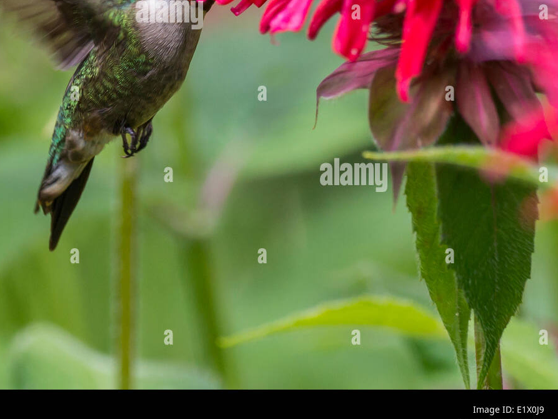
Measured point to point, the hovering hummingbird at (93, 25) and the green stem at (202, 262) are 11.4 cm apart.
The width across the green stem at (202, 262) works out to 0.7 cm.
